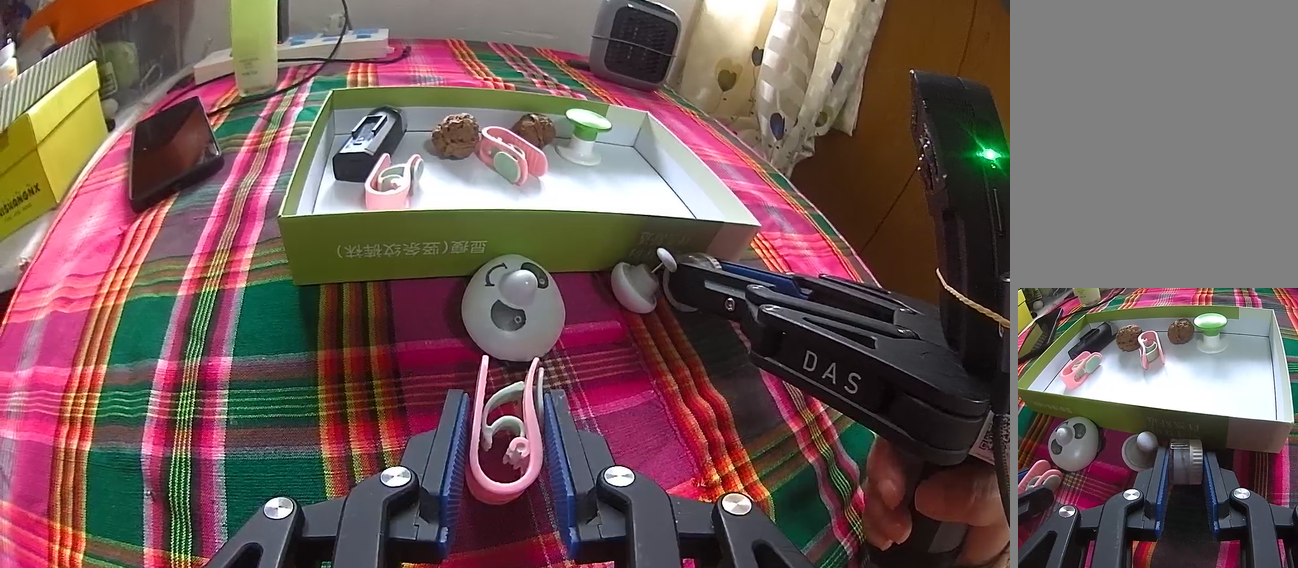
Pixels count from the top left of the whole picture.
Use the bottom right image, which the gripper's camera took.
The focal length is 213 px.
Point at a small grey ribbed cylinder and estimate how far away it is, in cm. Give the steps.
Location: (1186, 466)
Edge pixels: (1186, 439), (1186, 485)
Apparent size = 485 - 439 = 46 px
Real size: about 2.6 cm
Depth = focal length * real size / apparent size = 213 * 2.6 / 46 = 12.0 cm
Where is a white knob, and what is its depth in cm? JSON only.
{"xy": [1140, 450], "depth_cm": 12.9}
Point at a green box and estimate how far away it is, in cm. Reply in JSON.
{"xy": [1185, 422], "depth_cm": 12.7}
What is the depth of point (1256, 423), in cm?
11.2
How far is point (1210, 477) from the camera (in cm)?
9.2
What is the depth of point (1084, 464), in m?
0.14
